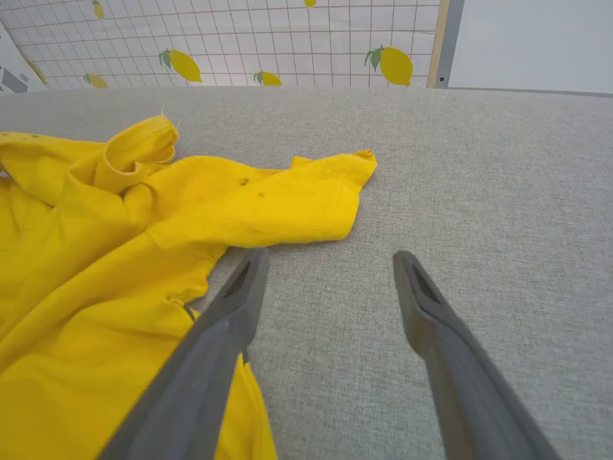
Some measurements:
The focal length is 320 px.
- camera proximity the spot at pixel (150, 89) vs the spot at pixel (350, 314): The spot at pixel (350, 314)
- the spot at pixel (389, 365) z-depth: 14.3 cm
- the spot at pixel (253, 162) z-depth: 25.2 cm
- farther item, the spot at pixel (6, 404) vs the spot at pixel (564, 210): The spot at pixel (564, 210)
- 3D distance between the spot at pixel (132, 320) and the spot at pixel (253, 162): 14.6 cm
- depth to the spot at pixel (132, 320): 15.1 cm
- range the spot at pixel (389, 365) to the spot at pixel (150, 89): 41.6 cm
